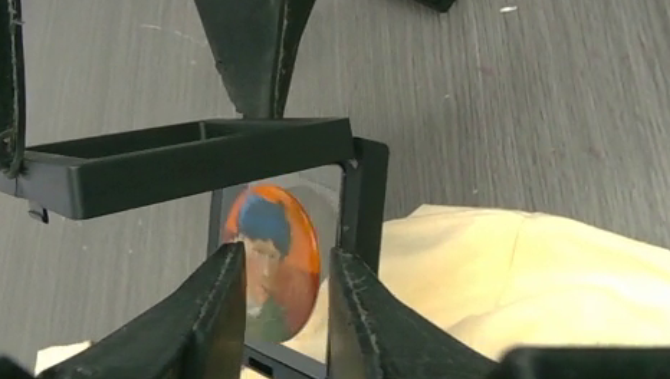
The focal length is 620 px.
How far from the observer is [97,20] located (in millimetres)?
572

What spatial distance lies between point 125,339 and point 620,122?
249 millimetres

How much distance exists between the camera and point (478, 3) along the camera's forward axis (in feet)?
1.107

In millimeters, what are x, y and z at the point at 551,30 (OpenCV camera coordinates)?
(105, -78, 309)

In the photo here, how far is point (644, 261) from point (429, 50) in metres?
0.162

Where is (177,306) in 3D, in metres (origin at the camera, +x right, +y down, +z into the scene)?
(-0.026, 0.019, 0.100)

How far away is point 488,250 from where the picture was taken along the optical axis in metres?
0.264

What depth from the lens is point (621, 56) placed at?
0.285 m

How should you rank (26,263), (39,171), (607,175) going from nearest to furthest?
(39,171) < (607,175) < (26,263)

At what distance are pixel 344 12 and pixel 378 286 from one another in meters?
0.309

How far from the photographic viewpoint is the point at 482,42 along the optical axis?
329mm

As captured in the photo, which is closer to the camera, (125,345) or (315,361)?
(125,345)

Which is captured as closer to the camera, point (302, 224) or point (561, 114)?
point (302, 224)

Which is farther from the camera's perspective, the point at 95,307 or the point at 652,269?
the point at 95,307

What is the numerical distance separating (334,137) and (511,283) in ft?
0.469

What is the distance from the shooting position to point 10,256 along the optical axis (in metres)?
0.528

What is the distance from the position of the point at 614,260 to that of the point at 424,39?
0.539ft

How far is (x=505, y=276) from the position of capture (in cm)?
26.3

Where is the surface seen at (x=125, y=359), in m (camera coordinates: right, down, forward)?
(-0.027, 0.022, 0.078)

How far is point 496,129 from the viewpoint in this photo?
30.8 centimetres

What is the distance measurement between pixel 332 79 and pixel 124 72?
0.227 m

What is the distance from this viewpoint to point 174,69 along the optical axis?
18.76 inches

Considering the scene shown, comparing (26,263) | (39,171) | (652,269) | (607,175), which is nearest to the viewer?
(39,171)
